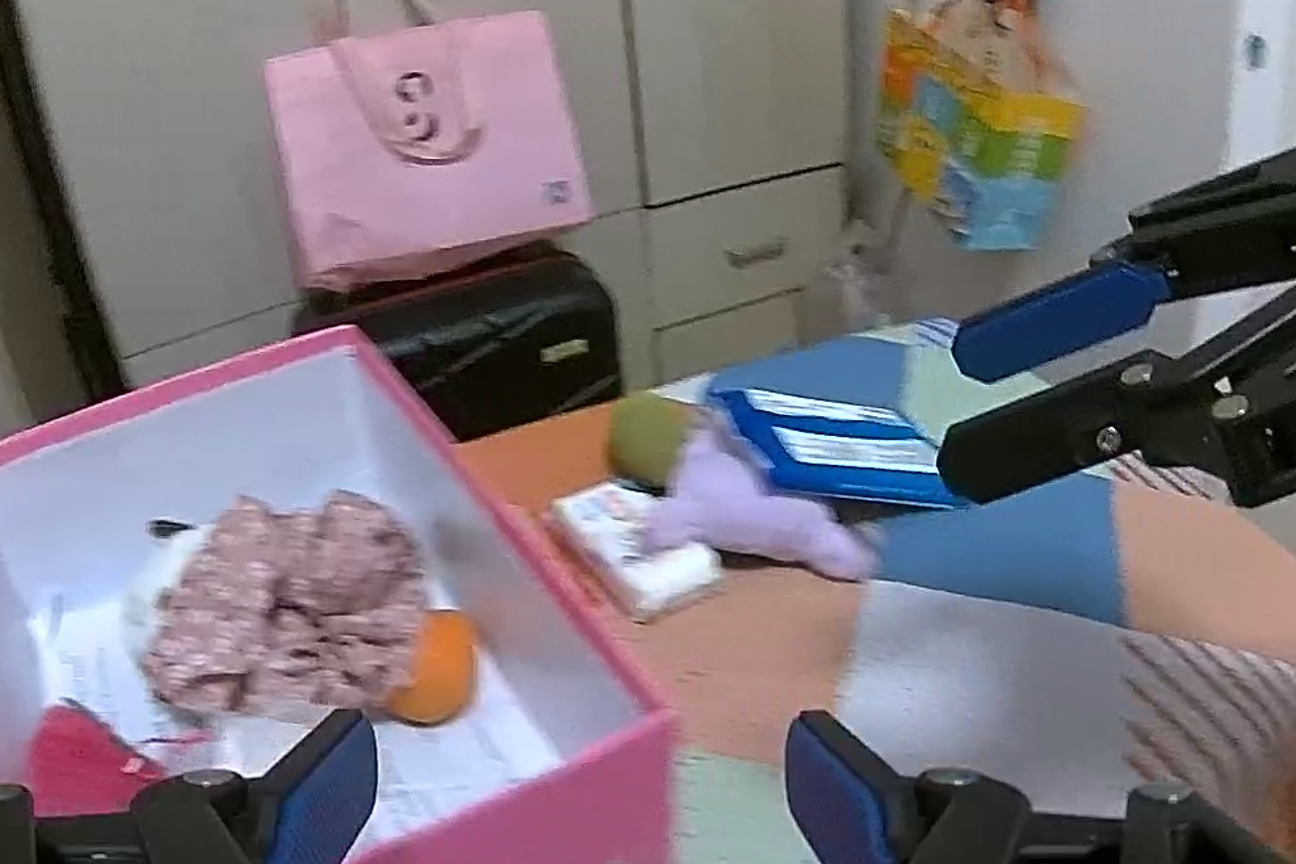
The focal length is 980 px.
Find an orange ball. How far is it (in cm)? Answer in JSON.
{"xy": [435, 682], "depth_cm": 37.5}
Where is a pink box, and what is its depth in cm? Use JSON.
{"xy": [533, 860], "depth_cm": 24.6}
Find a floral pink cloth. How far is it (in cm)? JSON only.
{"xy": [297, 608], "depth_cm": 36.4}
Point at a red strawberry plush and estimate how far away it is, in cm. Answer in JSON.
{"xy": [88, 753], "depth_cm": 32.3}
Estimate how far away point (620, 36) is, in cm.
112.8
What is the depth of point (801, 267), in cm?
143.7
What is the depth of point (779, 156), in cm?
131.7
